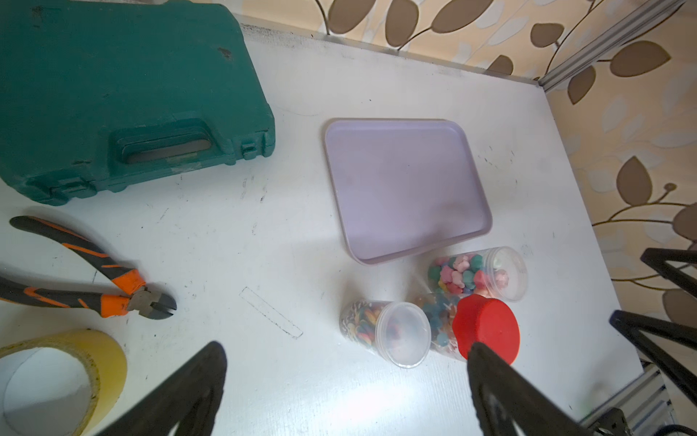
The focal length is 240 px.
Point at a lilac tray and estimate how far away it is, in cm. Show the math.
Pixel: (407, 185)
Endpoints: (392, 120), (424, 252)
Size in pixels = √((424 − 392)² + (252 − 120)²) = 136 px
Real size ≈ 22.5 cm
Distance from the camera = focal length × real size / size in pixels = 240 × 22.5 / 136 = 39.7 cm
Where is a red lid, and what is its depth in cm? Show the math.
Pixel: (485, 321)
Endpoints: (452, 323), (519, 332)
Size in pixels = √((519 − 452)² + (332 − 323)²) = 68 px
Real size ≈ 7.3 cm
Distance from the camera = focal length × real size / size in pixels = 240 × 7.3 / 68 = 25.8 cm
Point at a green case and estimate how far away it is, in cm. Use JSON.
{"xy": [131, 94], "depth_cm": 25.0}
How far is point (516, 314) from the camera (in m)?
0.447
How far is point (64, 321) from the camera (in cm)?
23.1
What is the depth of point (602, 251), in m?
0.646
